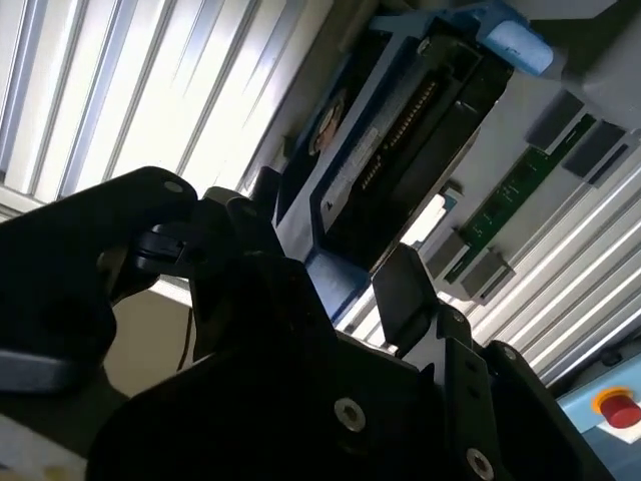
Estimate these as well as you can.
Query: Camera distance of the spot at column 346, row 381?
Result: Approx. 7.1 cm
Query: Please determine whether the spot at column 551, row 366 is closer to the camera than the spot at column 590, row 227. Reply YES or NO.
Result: NO
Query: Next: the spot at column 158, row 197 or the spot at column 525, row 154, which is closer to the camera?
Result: The spot at column 158, row 197
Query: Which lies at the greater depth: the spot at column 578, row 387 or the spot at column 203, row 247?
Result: The spot at column 578, row 387
